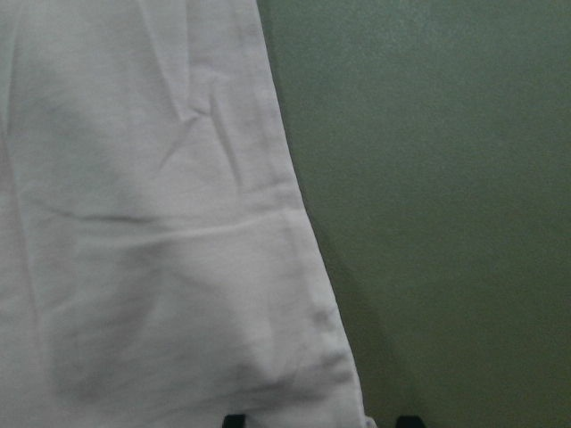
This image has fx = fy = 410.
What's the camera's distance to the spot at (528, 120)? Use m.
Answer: The spot at (528, 120) sits 0.145 m from the camera.
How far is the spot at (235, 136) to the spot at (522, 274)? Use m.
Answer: Going straight from the spot at (235, 136) to the spot at (522, 274) covers 0.113 m.
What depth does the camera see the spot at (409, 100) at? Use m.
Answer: In this image, the depth of the spot at (409, 100) is roughly 0.149 m.
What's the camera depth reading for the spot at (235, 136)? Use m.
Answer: As far as I can tell, the spot at (235, 136) is 0.153 m from the camera.
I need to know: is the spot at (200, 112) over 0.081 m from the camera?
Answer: yes
